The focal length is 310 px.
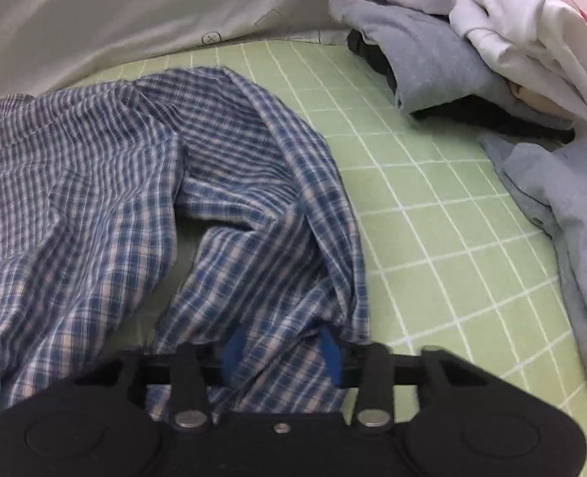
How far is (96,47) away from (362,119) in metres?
0.43

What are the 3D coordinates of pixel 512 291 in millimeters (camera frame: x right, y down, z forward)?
(171, 39, 196)

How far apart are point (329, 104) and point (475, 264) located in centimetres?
21.2

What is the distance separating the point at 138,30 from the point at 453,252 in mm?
515

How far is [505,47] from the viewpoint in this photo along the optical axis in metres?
0.20

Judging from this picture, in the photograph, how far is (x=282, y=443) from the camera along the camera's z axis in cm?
4.7

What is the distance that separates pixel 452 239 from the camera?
0.713 feet

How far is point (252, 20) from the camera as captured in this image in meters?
0.39

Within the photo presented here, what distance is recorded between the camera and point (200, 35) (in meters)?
0.39

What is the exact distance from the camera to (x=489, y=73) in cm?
23.8

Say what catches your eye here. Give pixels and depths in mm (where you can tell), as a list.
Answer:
- pale blue garment [571,195]
- white sheet [110,16]: 329 mm

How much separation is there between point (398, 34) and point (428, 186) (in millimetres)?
153

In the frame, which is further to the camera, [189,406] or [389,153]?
[389,153]

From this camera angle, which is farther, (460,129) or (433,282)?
(460,129)

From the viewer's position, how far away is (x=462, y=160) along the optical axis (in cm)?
27.8

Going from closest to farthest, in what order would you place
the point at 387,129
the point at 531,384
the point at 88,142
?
1. the point at 531,384
2. the point at 88,142
3. the point at 387,129

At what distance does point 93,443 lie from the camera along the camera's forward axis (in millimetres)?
38

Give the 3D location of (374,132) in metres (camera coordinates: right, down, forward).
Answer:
(0.079, -0.103, 0.284)
